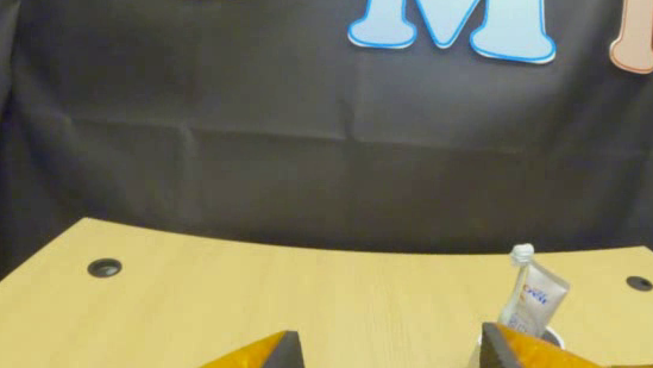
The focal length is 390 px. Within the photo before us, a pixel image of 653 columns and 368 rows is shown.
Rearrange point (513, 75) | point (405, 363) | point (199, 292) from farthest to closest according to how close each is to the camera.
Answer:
point (513, 75)
point (199, 292)
point (405, 363)

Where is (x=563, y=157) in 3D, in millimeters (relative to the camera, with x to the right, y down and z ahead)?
(470, -55, 654)

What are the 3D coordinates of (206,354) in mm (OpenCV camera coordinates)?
(-142, 215, 376)

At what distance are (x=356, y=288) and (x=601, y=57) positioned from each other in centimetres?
66.8

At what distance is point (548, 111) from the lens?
641 mm

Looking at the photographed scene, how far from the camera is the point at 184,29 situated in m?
0.652

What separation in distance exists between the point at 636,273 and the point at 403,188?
513 millimetres

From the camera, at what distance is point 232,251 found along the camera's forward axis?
2.025ft

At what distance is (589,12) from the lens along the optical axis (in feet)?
1.767

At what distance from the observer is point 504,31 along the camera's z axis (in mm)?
598

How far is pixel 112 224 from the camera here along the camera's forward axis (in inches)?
25.90

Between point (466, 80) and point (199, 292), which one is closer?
point (199, 292)

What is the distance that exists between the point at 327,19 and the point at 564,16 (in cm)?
46.6

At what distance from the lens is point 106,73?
68.9 centimetres

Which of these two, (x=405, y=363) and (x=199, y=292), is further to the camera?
(x=199, y=292)

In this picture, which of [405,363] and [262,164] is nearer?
[405,363]

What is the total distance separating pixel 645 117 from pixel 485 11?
1.465 ft

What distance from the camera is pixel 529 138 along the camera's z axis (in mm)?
662

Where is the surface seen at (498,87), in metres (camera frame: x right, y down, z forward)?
(0.319, -0.205, 0.638)

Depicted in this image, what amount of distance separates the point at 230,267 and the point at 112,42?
576 millimetres

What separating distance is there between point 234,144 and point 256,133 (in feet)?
0.164

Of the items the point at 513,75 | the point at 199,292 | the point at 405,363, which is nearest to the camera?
the point at 405,363

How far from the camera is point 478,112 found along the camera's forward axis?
0.656m
